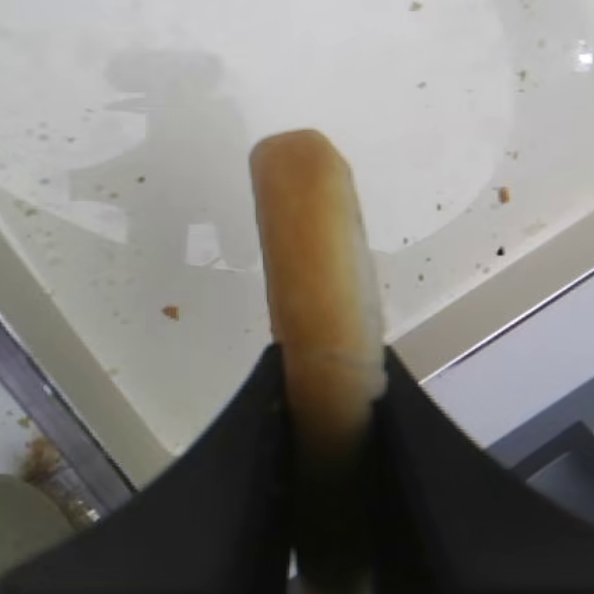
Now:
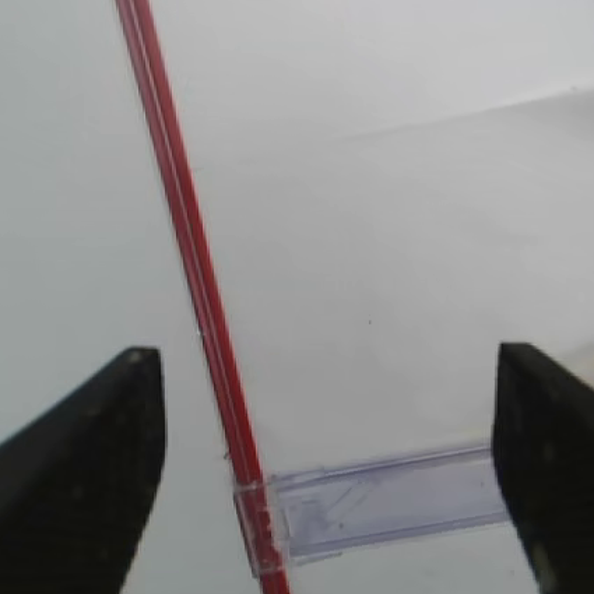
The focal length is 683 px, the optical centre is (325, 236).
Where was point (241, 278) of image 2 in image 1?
out of view
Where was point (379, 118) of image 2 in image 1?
out of view
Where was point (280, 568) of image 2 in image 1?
out of view
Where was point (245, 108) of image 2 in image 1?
out of view
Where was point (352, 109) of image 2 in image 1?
out of view
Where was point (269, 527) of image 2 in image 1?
out of view
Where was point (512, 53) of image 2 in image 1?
out of view
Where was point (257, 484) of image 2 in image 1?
out of view
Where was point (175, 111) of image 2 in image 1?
out of view
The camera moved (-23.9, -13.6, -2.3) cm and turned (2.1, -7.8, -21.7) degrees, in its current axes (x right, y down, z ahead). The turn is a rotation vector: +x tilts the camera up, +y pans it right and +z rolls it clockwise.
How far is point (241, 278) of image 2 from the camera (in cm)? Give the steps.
In image 1: out of view, so can't triangulate
Depth by eye ≈ 25.5 cm
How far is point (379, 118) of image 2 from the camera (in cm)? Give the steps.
In image 1: out of view, so can't triangulate
Depth by eye ≈ 24.0 cm
